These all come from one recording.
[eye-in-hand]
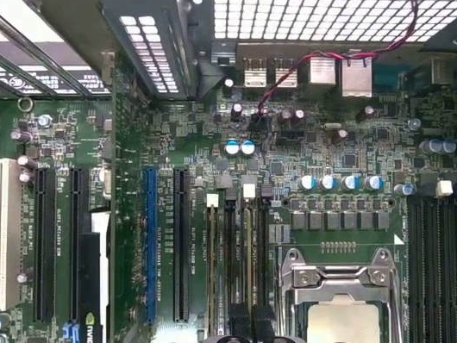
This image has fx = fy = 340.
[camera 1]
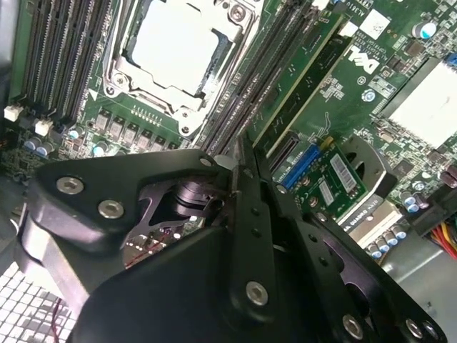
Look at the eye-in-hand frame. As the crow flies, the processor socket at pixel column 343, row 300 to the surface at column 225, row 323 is 7.1cm.
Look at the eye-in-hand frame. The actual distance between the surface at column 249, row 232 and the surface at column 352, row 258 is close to 6.6cm.
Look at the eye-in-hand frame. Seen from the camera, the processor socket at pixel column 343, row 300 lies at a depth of 19.9cm.
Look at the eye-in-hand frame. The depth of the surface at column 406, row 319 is 20.6cm.
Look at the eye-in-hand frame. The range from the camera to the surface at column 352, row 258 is 20.8cm.
